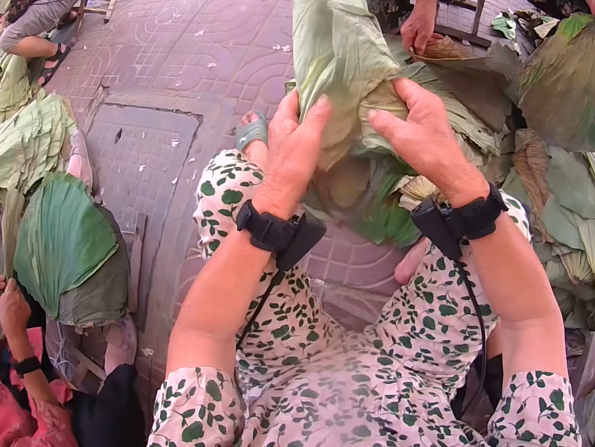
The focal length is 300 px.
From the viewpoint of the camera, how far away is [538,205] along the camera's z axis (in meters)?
0.578

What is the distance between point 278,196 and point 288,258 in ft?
0.275

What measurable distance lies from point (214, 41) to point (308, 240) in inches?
34.53

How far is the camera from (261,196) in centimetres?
29.1

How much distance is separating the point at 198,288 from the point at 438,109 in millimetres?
296

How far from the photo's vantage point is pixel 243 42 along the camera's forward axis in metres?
0.839

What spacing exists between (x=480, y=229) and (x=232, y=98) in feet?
2.475

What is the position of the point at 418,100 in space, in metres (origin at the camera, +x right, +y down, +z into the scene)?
(0.106, -0.112, 0.235)

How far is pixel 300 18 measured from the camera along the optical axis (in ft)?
0.987

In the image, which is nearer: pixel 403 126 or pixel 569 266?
pixel 403 126

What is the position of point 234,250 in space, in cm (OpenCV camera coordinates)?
(-6.4, 2.7, 29.3)

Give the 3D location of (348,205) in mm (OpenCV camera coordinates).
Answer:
(57, -20, 328)

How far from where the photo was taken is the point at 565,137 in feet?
1.302

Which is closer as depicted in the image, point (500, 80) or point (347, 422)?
point (347, 422)

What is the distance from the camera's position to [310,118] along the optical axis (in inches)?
11.12

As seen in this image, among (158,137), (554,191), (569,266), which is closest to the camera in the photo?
(569,266)

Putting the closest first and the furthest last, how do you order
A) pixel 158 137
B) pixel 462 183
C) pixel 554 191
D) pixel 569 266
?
pixel 462 183
pixel 569 266
pixel 554 191
pixel 158 137

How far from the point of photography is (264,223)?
0.287m

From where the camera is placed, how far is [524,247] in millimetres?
221

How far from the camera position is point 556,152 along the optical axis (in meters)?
0.526

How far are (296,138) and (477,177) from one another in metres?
0.175

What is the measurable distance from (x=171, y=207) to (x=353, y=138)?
2.024ft
